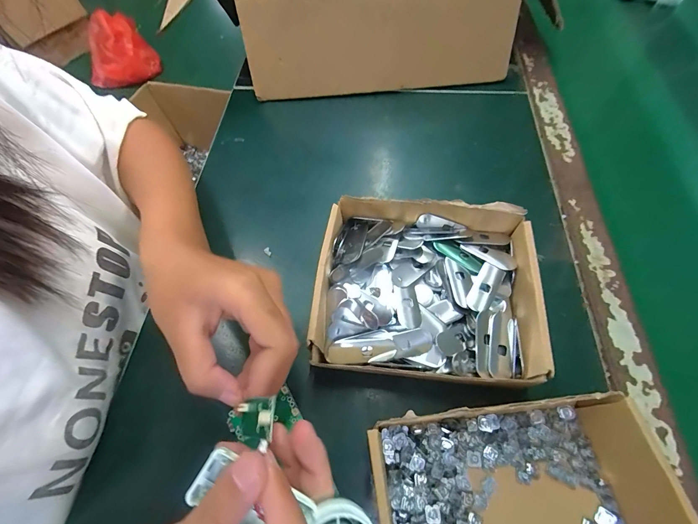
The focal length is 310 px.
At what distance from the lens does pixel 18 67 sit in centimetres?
22.9

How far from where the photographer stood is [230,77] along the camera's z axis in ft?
5.77

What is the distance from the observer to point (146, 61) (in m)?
1.60

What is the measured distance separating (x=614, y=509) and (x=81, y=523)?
1.261 feet

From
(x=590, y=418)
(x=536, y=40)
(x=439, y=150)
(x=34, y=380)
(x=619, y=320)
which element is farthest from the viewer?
(x=536, y=40)

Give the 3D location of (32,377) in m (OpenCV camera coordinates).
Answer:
(-0.190, 0.070, 0.189)

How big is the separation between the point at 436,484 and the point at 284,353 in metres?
0.15

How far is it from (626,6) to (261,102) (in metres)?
0.65

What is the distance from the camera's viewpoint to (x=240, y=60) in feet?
5.64

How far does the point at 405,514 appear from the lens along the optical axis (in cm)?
21.0

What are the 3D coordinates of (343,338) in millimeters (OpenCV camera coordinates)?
(-4, 58, 240)

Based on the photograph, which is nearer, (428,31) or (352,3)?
(428,31)

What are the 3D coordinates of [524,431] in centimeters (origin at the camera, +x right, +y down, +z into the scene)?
(12.9, 12.5, 23.2)

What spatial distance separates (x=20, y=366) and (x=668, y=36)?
37.21 inches

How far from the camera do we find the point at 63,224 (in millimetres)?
222

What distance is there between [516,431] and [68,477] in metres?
0.31

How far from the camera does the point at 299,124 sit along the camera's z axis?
39.8 cm

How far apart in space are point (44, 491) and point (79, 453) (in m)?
0.02

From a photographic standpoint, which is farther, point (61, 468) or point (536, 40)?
point (536, 40)

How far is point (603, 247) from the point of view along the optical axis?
0.995 ft

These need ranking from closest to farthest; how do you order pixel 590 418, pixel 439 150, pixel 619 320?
pixel 590 418, pixel 619 320, pixel 439 150

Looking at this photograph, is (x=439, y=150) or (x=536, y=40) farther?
(x=536, y=40)

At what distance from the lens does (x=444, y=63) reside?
1.459 feet
